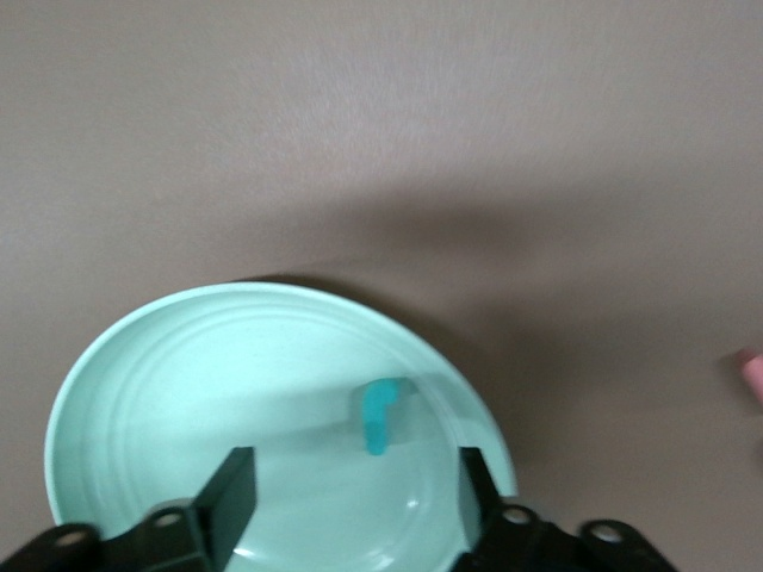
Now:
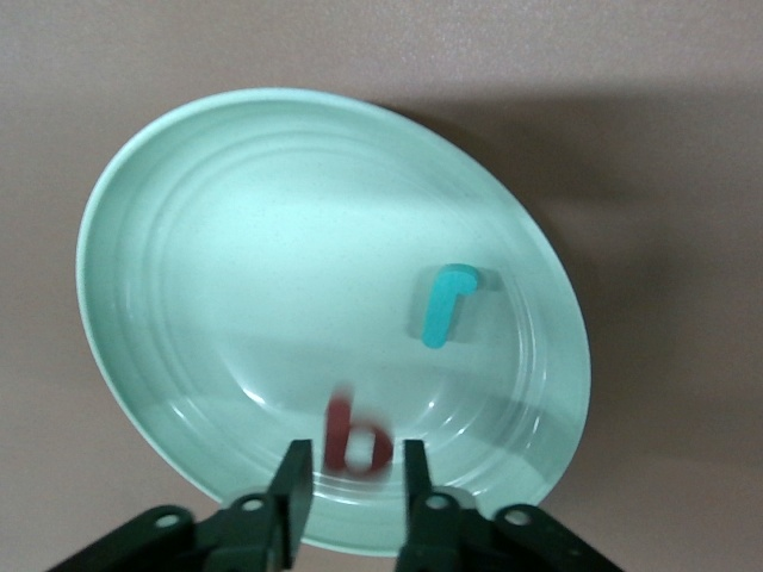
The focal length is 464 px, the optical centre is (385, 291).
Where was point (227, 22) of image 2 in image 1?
[152, 239]
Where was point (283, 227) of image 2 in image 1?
[228, 385]
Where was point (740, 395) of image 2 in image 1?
[629, 423]
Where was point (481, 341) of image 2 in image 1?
[416, 437]
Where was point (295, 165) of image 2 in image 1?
[228, 334]
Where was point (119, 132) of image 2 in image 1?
[72, 340]
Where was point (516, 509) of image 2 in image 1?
on the gripper
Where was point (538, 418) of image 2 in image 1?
hidden
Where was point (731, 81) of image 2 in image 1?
[524, 207]
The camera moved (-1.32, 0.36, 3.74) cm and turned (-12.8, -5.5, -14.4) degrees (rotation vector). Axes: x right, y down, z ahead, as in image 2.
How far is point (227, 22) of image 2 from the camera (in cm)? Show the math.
In image 1: (152, 239)
Lens distortion: small
Corrected for the turn = (152, 239) rotated by (12.8, 5.5, 14.4) degrees = (226, 81)
Parallax in y = 81 - 22 = 59 px
Pixels from centre = 81 - 291 = -210 px
Depth = (focal length · move down - pixels from centre · move ahead) / parallax = (464 · 0.36 - (-210) · 3.74) / 59 = (167.04 - (-785.4)) / 59 = 952.44 / 59 = 16.1 cm
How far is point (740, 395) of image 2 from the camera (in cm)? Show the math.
In image 1: (629, 423)
Lens distortion: small
Corrected for the turn = (629, 423) rotated by (12.8, 5.5, 14.4) degrees = (645, 382)
Parallax in x = 645 - 740 = -95 px
Pixels from centre = 645 - 385 = 260 px
Depth = (focal length · move right - pixels from centre · move ahead) / parallax = (464 · (-1.32) - 260 · 3.74) / (-95) = (-612.48 - 972.4) / (-95) = -1584.88 / (-95) = 16.7 cm
